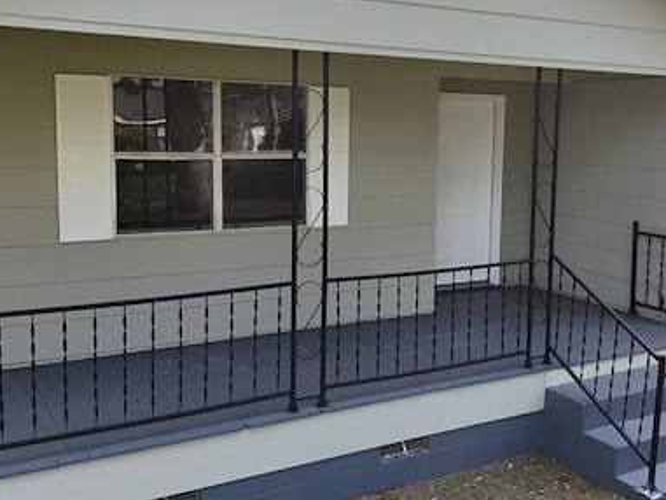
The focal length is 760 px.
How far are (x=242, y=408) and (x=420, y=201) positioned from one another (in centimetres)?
286

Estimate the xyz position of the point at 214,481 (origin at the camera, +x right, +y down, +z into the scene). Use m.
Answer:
(-0.66, 1.29, 4.33)

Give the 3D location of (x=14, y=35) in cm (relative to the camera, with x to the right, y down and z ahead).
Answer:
(-211, -143, 510)

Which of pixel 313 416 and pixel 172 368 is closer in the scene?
pixel 313 416

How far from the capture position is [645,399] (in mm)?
5449

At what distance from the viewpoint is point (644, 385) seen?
5353 millimetres

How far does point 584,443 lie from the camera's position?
5.10 m

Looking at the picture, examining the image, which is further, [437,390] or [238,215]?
[238,215]

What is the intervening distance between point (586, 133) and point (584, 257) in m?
1.26

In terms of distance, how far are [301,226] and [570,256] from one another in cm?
307

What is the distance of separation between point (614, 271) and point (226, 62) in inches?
166

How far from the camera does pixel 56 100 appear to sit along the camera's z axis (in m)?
5.26

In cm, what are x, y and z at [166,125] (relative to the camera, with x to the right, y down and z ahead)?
(-122, -93, 564)

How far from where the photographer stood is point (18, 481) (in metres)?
3.80

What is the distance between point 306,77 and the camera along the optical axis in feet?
19.7

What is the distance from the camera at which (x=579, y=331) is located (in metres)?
6.42

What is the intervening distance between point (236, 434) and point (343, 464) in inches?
31.3

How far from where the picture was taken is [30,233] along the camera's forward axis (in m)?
5.34

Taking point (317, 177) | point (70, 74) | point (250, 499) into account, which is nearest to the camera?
point (250, 499)

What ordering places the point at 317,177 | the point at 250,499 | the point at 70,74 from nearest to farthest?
the point at 250,499
the point at 70,74
the point at 317,177

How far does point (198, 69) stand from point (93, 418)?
2616 mm

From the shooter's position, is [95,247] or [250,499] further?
[95,247]

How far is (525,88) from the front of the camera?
781cm
